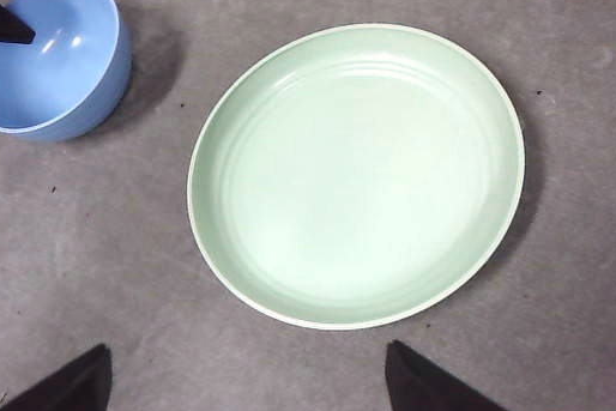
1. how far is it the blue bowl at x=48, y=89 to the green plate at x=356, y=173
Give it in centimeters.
Roughly 27.4 cm.
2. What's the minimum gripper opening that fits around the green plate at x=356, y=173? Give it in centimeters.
Roughly 20.0 cm.
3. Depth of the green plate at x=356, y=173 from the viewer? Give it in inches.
Roughly 13.7 in.
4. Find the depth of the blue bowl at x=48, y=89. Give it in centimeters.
Roughly 45.7 cm.
